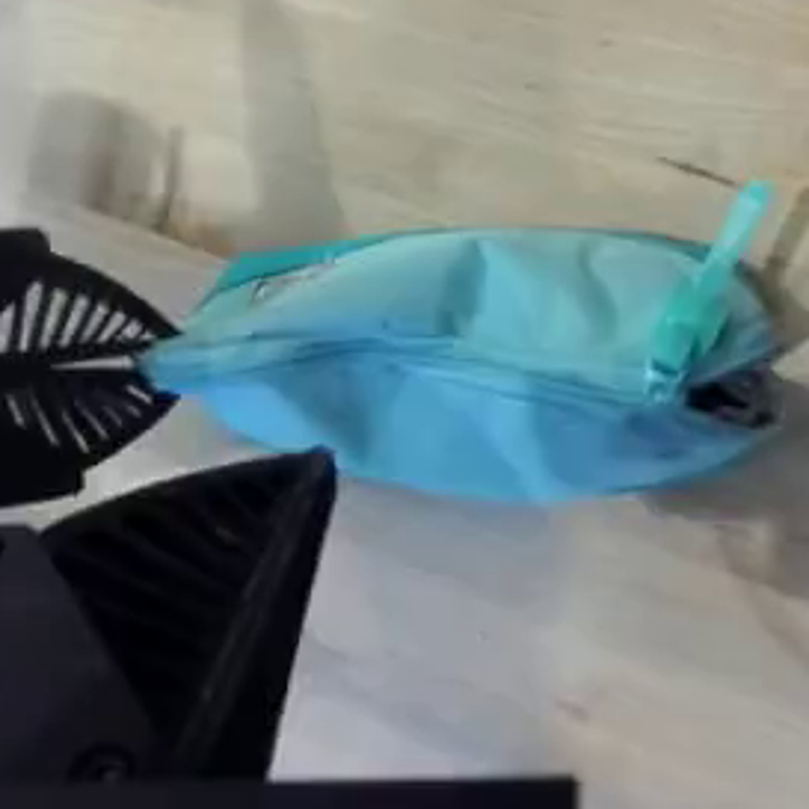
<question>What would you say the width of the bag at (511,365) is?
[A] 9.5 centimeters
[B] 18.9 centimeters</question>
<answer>[A]</answer>
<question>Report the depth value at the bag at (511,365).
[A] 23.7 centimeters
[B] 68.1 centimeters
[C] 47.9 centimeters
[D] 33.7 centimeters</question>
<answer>[D]</answer>
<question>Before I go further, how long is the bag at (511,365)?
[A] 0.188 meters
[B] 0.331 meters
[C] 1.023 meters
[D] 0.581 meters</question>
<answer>[A]</answer>
